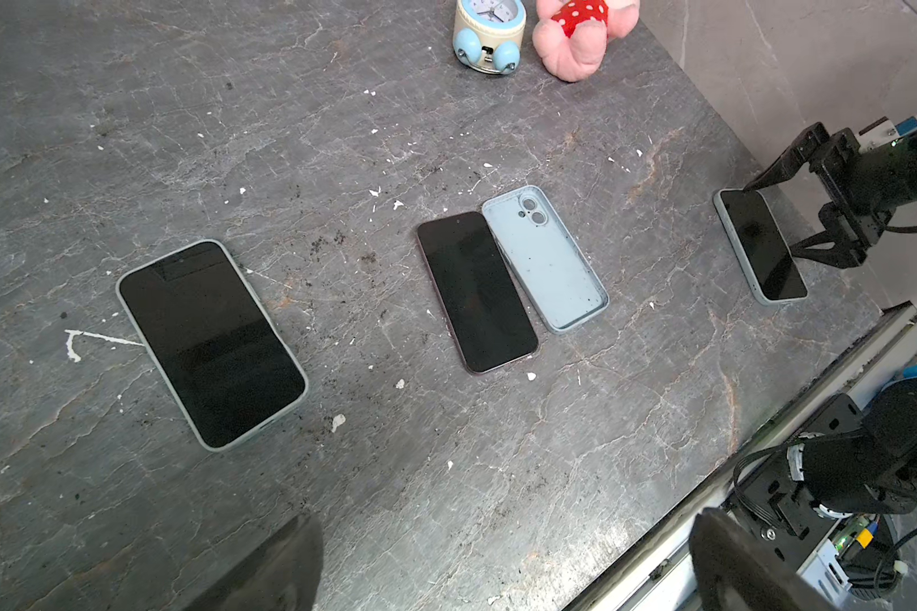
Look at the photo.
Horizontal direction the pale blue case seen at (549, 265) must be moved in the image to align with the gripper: left.
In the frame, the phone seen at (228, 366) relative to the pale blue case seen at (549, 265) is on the left.
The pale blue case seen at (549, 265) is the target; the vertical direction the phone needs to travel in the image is up.
